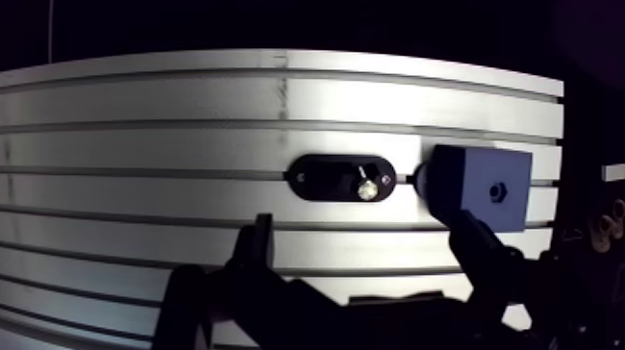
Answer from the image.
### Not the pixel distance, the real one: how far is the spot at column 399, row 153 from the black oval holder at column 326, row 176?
They're about 78 millimeters apart.

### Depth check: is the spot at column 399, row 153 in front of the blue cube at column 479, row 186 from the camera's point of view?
No

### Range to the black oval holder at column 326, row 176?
I'd estimate 349 millimeters.

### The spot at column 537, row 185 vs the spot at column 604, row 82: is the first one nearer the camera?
Yes

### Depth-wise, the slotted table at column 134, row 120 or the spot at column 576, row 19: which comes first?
Looks like the slotted table at column 134, row 120.

